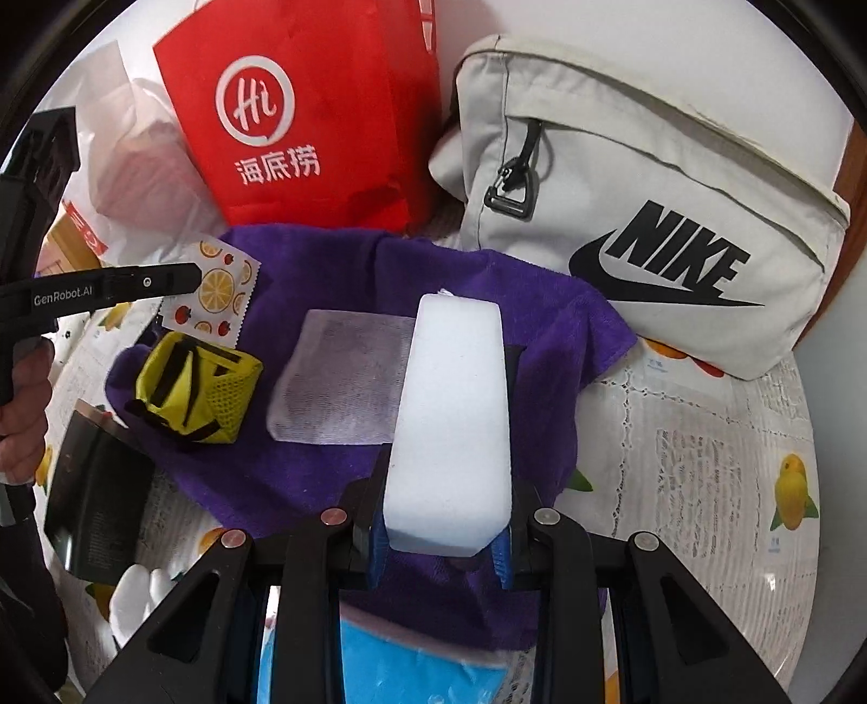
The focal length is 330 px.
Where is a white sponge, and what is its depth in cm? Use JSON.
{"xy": [447, 504], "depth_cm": 7.8}
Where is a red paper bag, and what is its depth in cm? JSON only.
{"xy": [308, 108], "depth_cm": 17.2}
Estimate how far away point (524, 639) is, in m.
0.099
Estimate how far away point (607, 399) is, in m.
0.191
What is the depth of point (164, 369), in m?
0.187
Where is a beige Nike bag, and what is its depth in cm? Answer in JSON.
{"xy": [579, 169], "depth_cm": 15.4}
